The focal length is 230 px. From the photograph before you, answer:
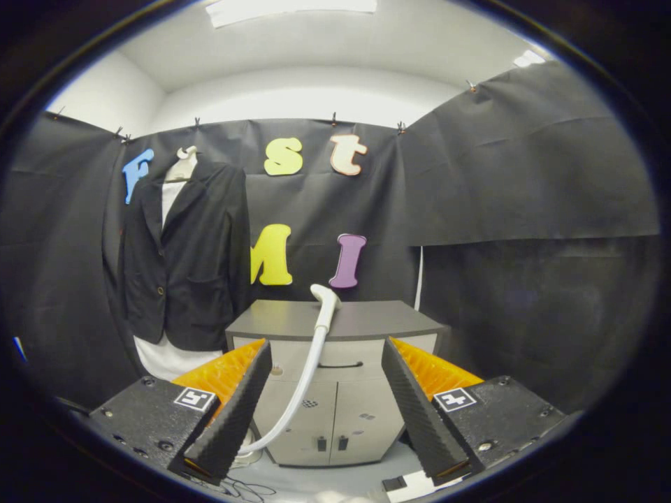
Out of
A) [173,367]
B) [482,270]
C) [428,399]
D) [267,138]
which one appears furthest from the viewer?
[267,138]

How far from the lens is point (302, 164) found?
3.412 feet

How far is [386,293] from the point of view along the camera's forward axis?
1.102m

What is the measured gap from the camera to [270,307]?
67.5 cm

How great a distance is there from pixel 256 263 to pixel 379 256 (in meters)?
0.592

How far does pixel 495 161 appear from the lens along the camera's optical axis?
536 mm

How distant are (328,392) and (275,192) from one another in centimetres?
96.4

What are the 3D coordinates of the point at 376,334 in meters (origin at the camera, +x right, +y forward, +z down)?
(0.093, 0.470, 0.215)

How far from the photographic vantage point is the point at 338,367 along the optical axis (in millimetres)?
454

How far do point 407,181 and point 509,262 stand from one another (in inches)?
27.31

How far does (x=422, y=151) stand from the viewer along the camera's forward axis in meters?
0.915

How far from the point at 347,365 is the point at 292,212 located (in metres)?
0.806

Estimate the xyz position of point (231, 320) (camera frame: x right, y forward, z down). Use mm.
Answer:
(-285, 546, 217)

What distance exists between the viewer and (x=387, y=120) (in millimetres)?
1092

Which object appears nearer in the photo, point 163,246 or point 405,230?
point 163,246

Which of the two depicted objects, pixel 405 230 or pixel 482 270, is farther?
pixel 405 230

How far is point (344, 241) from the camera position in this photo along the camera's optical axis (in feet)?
3.577

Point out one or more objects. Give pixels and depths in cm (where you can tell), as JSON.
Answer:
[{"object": "black blazer", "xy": [185, 258], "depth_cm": 50.0}, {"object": "pale hanger", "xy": [183, 165]}, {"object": "grey cabinet", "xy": [336, 392], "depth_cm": 45.1}]
